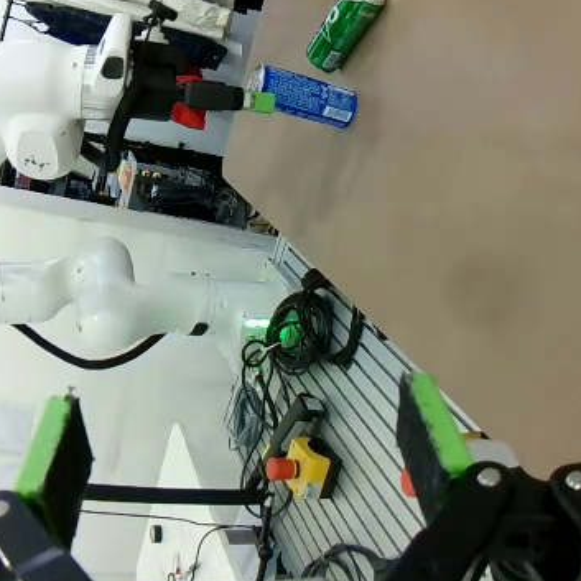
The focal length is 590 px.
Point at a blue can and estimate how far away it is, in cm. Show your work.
Location: (311, 99)
Opposite edges: (251, 81), (354, 111)
Size in the image = sqrt((354 - 251)**2 + (111 - 81)**2) = 107 px
Real size ~ 13.4 cm
Depth = focal length * real size / size in the image = 590 * 13.4 / 107 = 73.9 cm
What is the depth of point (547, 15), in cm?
44.4
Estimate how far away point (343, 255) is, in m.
0.704
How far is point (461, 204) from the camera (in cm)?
52.0
